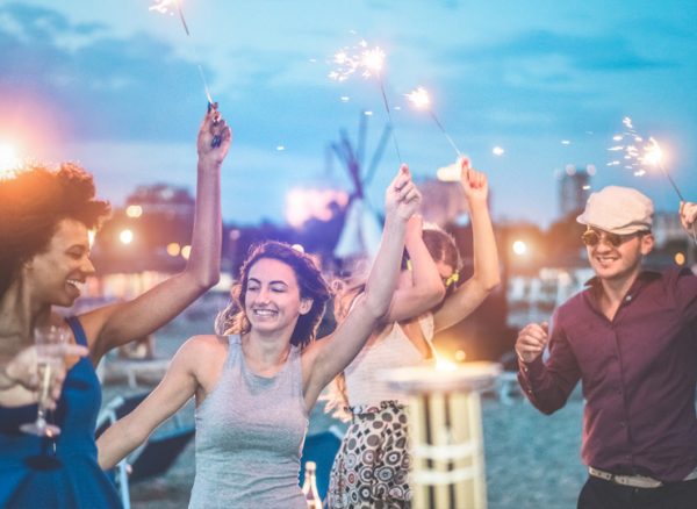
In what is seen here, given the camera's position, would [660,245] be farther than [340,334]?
Yes

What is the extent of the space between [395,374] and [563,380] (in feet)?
7.83

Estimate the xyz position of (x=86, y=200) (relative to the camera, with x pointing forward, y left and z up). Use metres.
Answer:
(2.94, 0.81, 0.17)

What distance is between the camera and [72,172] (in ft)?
9.59

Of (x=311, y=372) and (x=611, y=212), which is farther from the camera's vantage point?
(x=611, y=212)

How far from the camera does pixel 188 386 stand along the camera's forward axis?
10.5ft

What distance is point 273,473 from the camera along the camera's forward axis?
307 cm

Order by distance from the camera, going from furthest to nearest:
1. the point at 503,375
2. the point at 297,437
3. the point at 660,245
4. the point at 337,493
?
the point at 660,245 → the point at 503,375 → the point at 337,493 → the point at 297,437

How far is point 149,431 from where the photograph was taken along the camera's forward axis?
318 cm

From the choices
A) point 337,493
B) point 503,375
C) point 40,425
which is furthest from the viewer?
point 503,375

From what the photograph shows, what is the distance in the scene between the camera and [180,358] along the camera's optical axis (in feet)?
10.4

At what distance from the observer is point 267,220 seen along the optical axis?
43406 millimetres

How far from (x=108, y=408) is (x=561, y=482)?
4365mm

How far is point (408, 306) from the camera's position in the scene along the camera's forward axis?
4.02m

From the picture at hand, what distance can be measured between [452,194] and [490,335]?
408 centimetres

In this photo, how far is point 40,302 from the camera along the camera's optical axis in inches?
112

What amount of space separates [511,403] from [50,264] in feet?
37.5

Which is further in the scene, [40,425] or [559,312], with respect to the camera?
[559,312]

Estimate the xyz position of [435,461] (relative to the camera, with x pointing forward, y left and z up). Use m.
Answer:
(2.03, -0.18, -0.44)

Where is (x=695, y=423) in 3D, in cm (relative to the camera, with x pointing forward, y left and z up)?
(392, -143, -70)

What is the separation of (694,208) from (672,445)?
3.30 ft

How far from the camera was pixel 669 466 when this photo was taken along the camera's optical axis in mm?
3811

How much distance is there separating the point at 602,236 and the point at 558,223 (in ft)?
178
